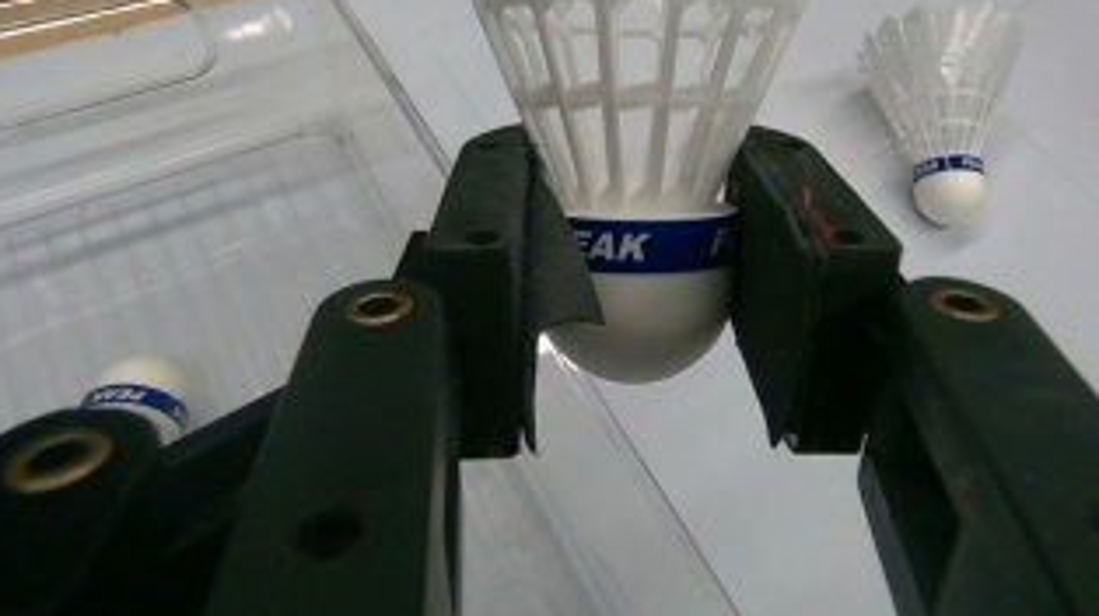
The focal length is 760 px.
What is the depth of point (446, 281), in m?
0.081
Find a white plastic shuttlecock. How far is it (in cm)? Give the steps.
Pixel: (939, 54)
Opposite edges: (871, 93), (991, 120)
Size in the image = √((991 - 871)² + (120 - 93)²) = 123 px
Physical size ≈ 4.5 cm
Depth = focal length · physical size / size in the image = 760 · 4.5 / 123 = 27.8 cm
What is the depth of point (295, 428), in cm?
6.0
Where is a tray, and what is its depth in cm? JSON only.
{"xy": [145, 155], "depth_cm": 27.0}
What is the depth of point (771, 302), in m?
0.091
